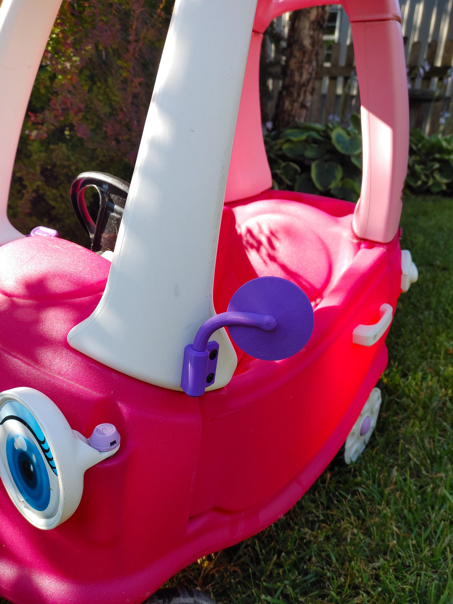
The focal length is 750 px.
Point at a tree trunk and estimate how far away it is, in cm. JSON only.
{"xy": [300, 64], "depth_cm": 335.3}
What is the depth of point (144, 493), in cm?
102.3
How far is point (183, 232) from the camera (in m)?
0.982
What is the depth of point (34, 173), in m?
2.016
